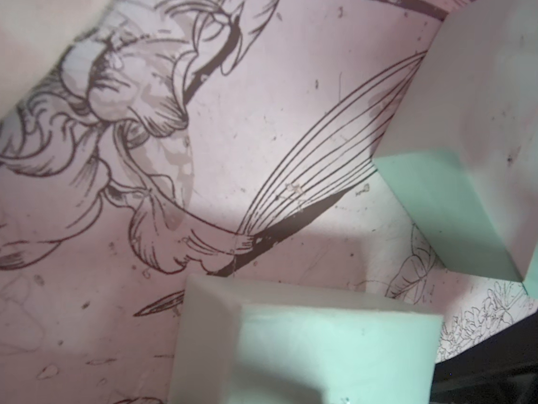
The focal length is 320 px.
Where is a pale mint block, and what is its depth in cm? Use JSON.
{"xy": [471, 162], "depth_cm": 12.2}
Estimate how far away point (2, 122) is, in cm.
7.7
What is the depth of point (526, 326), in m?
0.135
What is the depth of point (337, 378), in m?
0.094
